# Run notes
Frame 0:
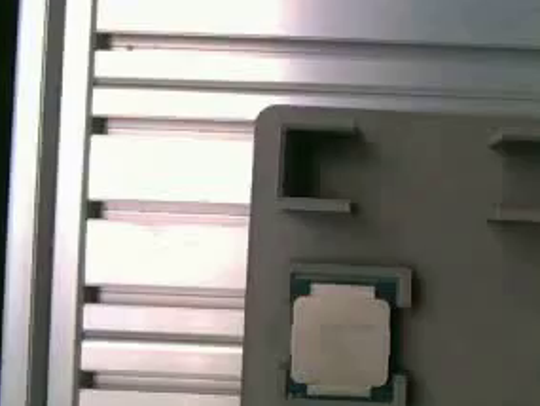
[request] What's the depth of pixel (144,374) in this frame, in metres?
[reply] 0.368 meters
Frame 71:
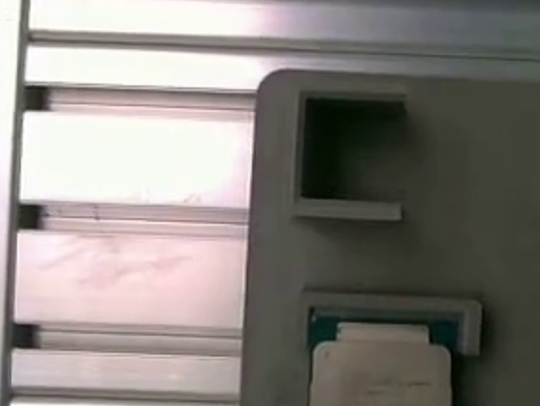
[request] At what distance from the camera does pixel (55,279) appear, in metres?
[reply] 0.264 meters
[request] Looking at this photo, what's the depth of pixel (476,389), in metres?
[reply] 0.240 meters
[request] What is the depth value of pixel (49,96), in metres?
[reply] 0.267 meters
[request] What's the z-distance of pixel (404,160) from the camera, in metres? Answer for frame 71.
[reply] 0.243 meters
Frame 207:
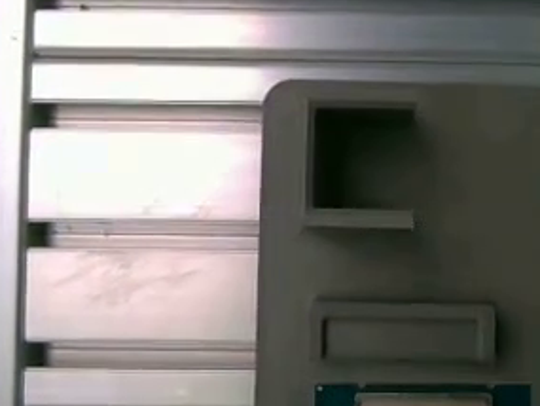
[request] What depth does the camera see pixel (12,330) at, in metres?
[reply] 0.264 meters
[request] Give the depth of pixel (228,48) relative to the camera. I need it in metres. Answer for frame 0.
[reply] 0.363 meters
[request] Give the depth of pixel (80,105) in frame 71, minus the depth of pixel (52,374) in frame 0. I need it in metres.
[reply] -0.105 meters
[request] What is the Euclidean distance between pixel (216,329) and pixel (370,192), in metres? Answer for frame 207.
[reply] 0.069 meters
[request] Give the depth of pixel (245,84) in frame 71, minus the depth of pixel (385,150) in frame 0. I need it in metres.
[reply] -0.085 meters
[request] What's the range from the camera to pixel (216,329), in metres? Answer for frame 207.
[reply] 0.257 meters
